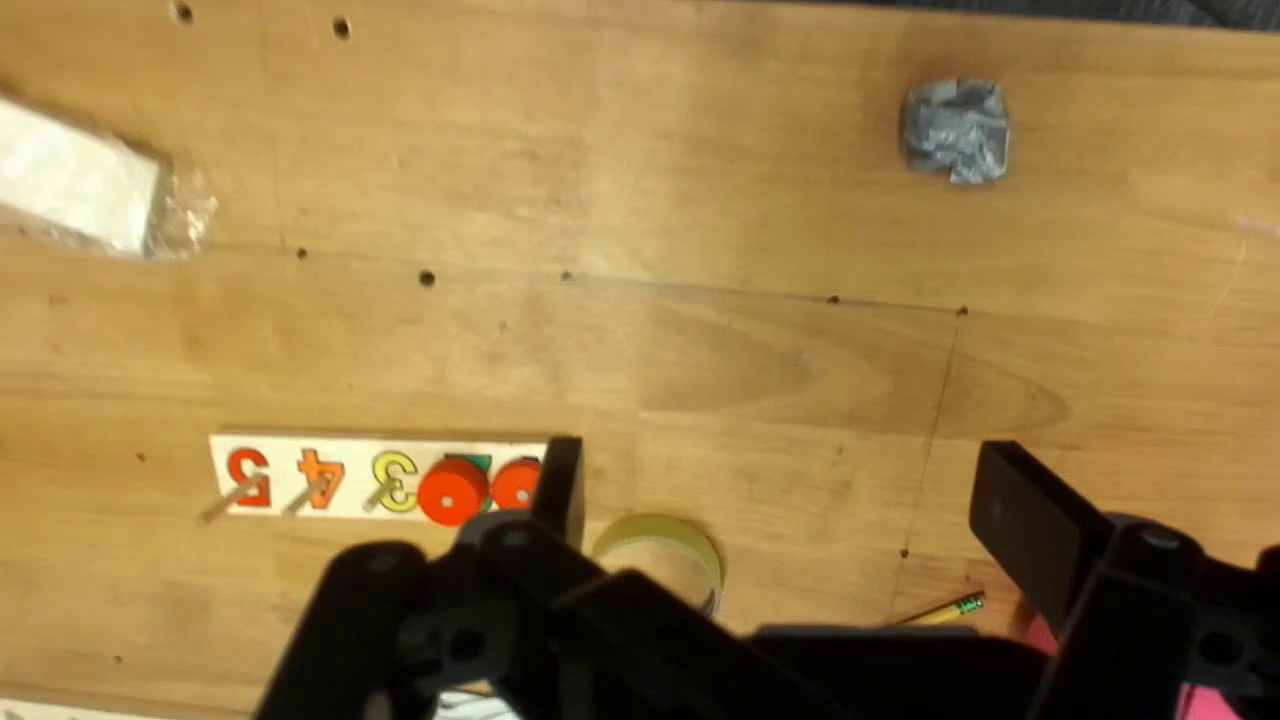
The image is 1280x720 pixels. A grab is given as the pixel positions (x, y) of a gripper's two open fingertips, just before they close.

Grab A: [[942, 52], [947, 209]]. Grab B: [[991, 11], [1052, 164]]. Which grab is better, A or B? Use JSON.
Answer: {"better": "A", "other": "misses"}

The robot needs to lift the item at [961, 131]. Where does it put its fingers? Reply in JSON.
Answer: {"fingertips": [[873, 139], [1027, 114]]}

